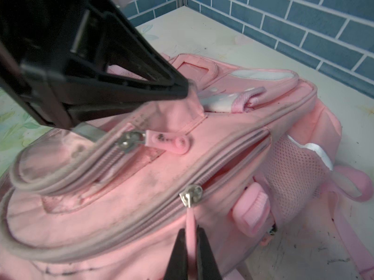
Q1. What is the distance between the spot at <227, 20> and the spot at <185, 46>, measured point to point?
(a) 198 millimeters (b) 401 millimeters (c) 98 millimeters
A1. (a) 198 millimeters

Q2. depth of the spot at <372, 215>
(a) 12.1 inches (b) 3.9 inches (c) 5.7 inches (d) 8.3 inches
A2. (d) 8.3 inches

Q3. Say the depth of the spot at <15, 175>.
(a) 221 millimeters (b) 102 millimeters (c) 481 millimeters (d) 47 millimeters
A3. (b) 102 millimeters

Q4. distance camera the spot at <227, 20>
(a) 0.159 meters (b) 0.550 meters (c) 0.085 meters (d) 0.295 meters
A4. (b) 0.550 meters

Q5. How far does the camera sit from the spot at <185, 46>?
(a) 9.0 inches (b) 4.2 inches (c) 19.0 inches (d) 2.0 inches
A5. (c) 19.0 inches

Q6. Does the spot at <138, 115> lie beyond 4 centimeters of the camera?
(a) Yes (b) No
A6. (a) Yes

